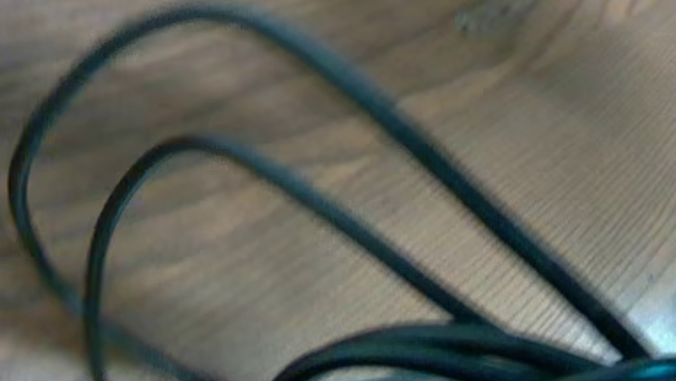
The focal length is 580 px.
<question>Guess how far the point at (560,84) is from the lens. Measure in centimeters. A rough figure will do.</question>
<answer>38</answer>
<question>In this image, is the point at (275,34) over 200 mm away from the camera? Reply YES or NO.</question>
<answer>YES.</answer>
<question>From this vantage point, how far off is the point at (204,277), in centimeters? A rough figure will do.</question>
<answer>23</answer>
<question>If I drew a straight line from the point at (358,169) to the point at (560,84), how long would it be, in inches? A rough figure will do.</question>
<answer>7</answer>
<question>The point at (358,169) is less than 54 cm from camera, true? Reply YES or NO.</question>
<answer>YES.</answer>
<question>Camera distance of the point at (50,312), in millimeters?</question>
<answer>198</answer>
